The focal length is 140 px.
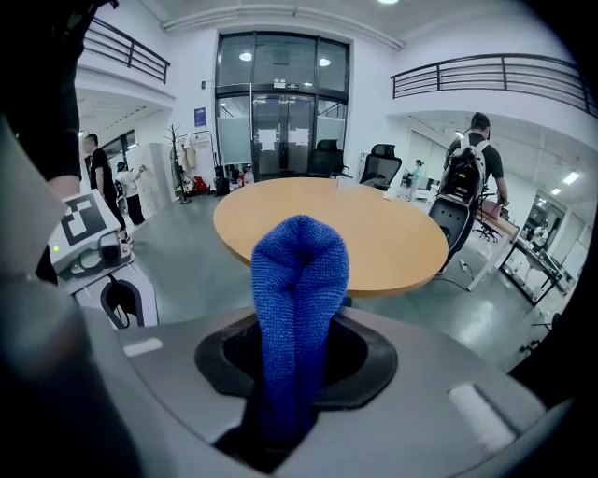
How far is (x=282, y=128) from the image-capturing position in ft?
10.456

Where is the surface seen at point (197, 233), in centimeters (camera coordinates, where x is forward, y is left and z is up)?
(171.7, 142.0, -1.7)

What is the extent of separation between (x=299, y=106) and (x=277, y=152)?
4.531 ft

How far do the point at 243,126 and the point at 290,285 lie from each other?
4270 mm

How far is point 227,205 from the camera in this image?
19.95 inches

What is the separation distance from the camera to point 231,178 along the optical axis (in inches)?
141.25

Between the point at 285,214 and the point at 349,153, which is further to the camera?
the point at 349,153

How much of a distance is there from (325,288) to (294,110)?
14.225 feet

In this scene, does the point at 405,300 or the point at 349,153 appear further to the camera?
the point at 349,153

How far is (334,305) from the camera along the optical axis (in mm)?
72

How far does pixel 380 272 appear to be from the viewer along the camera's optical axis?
26.1 centimetres

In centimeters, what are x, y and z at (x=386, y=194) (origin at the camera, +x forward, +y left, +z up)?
(75.2, -52.1, 22.8)

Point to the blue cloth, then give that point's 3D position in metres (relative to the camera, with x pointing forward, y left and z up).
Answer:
[297,309], at (0.071, 0.001, -0.042)

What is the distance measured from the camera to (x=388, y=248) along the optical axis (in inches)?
12.91

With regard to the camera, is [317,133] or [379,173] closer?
[379,173]

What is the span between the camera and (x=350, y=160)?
3.661 meters

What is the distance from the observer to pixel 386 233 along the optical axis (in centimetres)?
39.1

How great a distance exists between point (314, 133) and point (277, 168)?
140.8 cm
